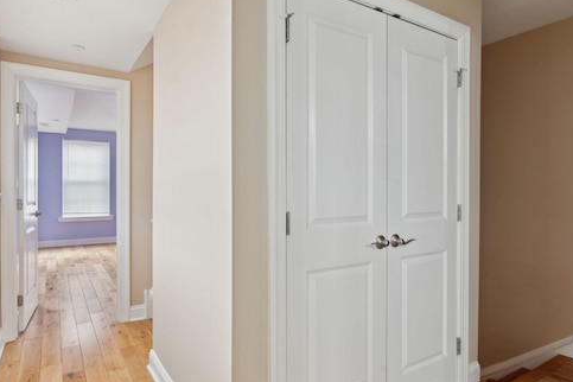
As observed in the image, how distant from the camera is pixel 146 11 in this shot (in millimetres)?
2192

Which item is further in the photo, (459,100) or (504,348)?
(504,348)

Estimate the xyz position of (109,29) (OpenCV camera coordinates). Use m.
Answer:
(-1.24, -1.13, 2.41)

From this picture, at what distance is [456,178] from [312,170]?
1.09m

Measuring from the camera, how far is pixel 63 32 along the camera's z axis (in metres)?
2.43

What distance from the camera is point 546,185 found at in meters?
3.04

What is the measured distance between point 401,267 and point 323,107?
3.10 feet

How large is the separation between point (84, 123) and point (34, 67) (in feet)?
14.4

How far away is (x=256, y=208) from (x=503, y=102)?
113 inches

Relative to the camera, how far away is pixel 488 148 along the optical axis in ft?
11.2

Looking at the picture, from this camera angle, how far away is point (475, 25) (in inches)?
90.9

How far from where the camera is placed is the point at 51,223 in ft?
22.8

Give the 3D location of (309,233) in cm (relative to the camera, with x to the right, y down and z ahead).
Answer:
(9, 19, 156)

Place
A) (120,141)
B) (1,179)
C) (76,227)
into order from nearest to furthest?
(1,179) < (120,141) < (76,227)

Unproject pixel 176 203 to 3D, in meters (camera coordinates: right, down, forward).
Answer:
(-0.62, 0.07, 1.94)

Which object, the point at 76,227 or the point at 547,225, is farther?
the point at 76,227

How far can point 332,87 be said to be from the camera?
5.37 feet

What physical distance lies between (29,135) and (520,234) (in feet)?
14.6

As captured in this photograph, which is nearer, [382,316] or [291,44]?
[291,44]

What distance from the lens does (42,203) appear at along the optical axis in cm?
682

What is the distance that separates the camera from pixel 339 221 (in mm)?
1664

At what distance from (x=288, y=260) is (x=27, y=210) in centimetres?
287

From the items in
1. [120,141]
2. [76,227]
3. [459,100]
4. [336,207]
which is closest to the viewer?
[336,207]
